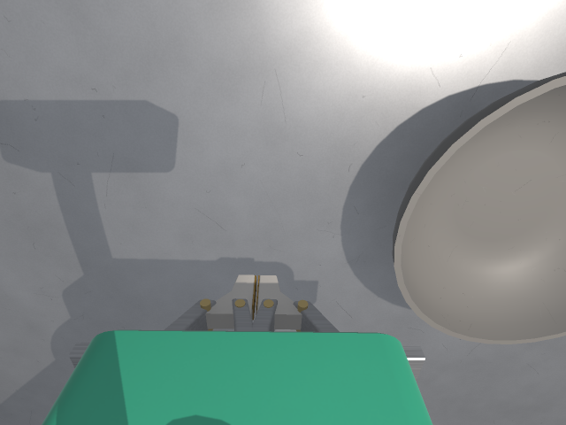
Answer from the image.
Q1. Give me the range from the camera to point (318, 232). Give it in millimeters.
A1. Approximately 183 mm

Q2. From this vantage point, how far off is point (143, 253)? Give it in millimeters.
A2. Approximately 192 mm

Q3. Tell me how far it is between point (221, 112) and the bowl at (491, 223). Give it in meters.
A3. Approximately 0.154 m

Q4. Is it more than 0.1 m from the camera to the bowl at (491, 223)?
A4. Yes

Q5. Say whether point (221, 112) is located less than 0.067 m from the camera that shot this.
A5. No

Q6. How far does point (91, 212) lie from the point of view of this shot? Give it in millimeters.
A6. Approximately 178 mm

